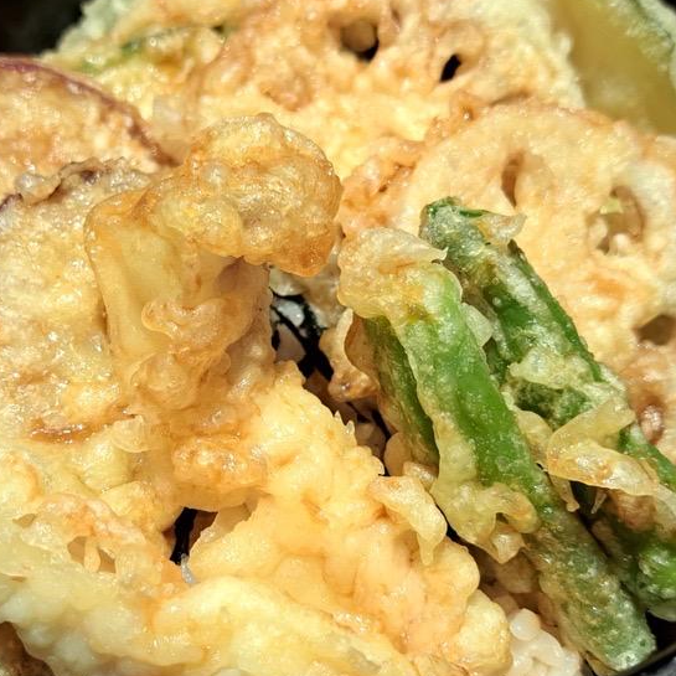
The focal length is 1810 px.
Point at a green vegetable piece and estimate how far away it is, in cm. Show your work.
Position in the image: (490, 457)
Edge pixels: (376, 232), (628, 666)
Span in pixels = √((628 - 376)² + (666 - 232)²) = 502 px
Physical span ≈ 5.8 cm
Distance from the camera = focal length · physical span / span in pixels = 1810 · 5.8 / 502 = 20.9 cm
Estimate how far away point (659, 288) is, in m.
0.24
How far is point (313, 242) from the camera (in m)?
0.21
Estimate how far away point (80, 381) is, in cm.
22.4
